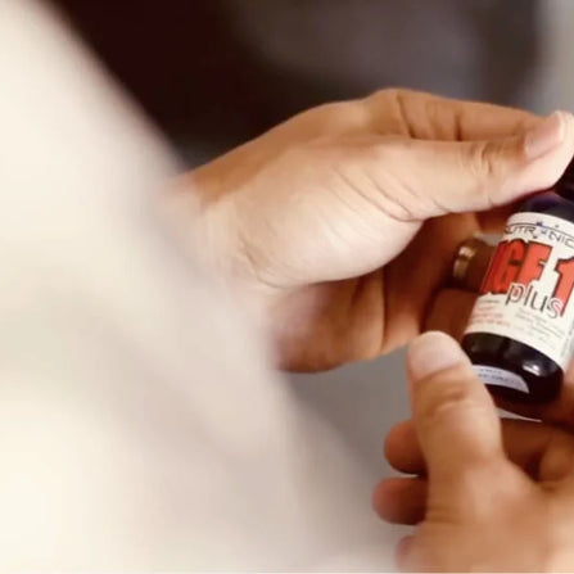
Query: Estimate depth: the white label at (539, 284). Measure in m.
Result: I'd estimate 0.480 meters.
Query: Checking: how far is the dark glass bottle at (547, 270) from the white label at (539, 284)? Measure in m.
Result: 0.005 meters
